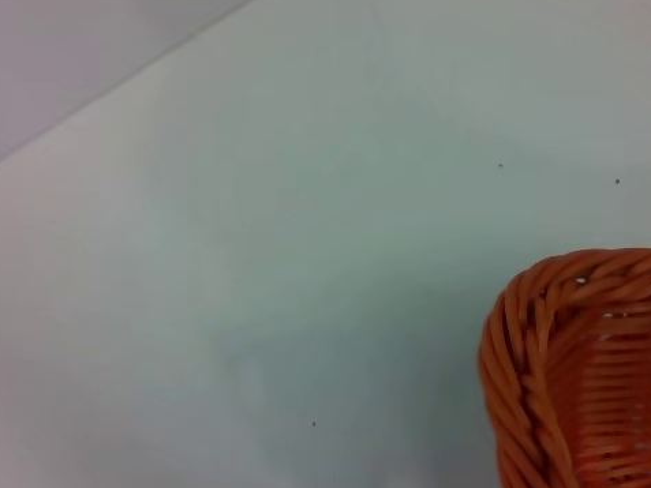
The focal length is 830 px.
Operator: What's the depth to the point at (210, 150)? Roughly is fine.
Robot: Approximately 37 cm.
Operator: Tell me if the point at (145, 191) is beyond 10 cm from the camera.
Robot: Yes.
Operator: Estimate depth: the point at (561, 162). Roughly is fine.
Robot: Approximately 37 cm.
